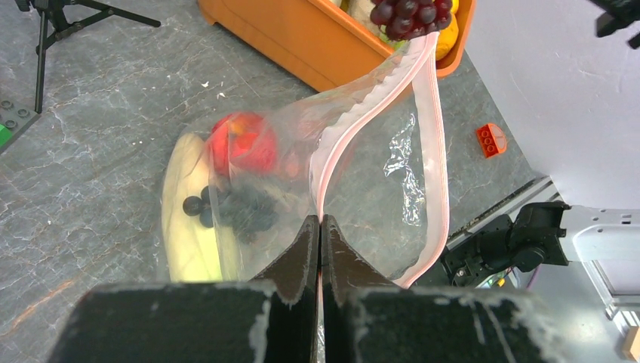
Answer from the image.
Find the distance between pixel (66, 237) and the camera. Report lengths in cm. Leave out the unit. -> 32.7
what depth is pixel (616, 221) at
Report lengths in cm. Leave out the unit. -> 39.6
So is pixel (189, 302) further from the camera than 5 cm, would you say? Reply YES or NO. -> NO.
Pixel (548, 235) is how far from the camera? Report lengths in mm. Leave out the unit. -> 433
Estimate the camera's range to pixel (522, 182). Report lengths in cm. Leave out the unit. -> 68.9
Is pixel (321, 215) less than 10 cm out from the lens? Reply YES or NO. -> NO.
